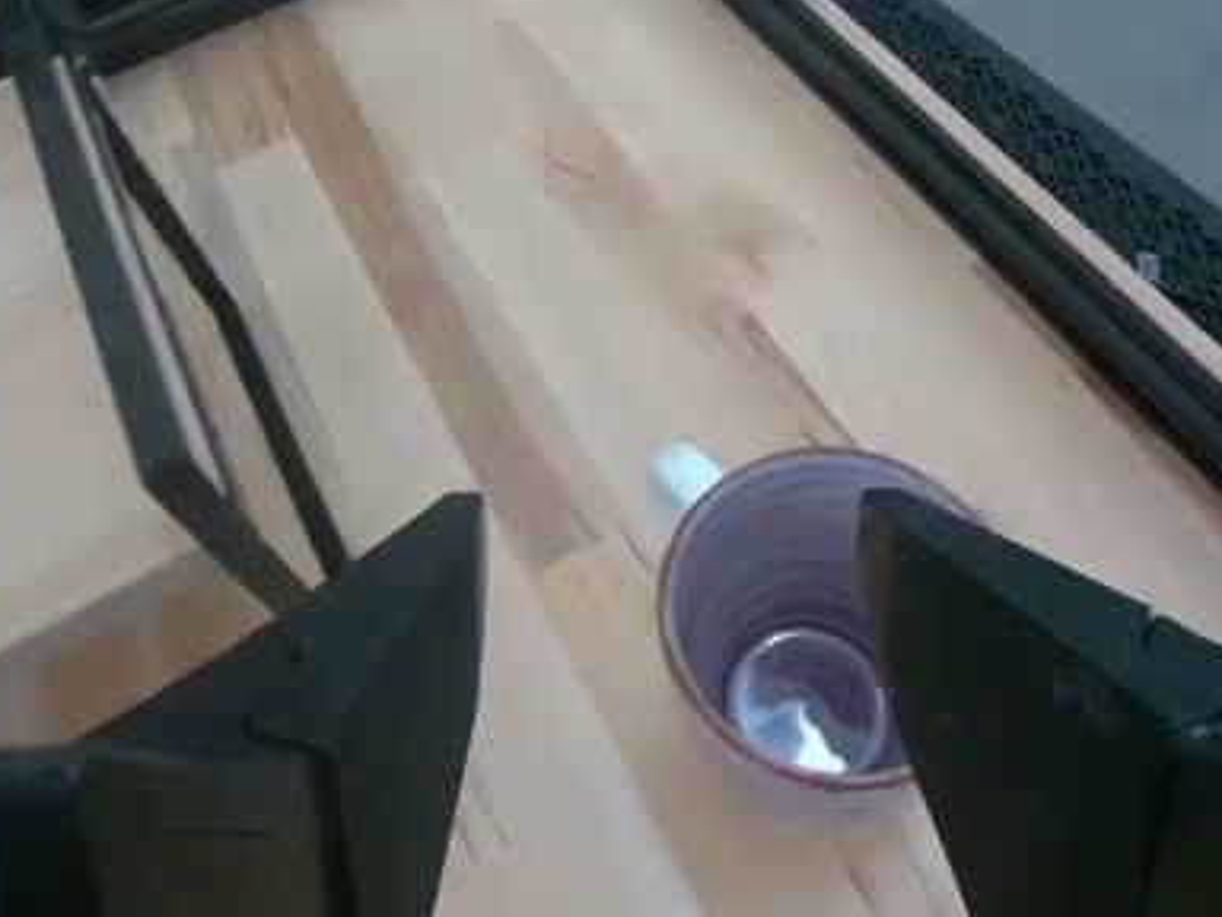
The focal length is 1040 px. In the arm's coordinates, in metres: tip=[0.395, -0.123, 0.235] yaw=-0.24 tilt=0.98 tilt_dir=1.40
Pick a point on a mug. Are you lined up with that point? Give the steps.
Mug: pixel (803, 663)
Going straight down, the gripper lands at: (684, 885)
Offset right in the picture ≈ 0.043 m
Offset up in the picture ≈ 0.064 m
Picture right, in the arm's axes = (cos(yaw), sin(yaw)) = (cos(-0.24), sin(-0.24)) = (0.971, -0.238)
Picture up, in the arm's axes = (-sin(yaw), cos(yaw)) = (0.238, 0.971)
Move = offset right × picture right + offset up × picture up = 0.043 × (0.971, -0.238) + 0.064 × (0.238, 0.971) = (0.057, 0.052) m
New position = tip + move = (0.395, -0.123) + (0.057, 0.052) = (0.452, -0.071) m
Length of the move = √(0.057² + 0.052²) = 0.077 m
Lined up (within 0.02 m)? 0.077 ≥ 0.02, so no
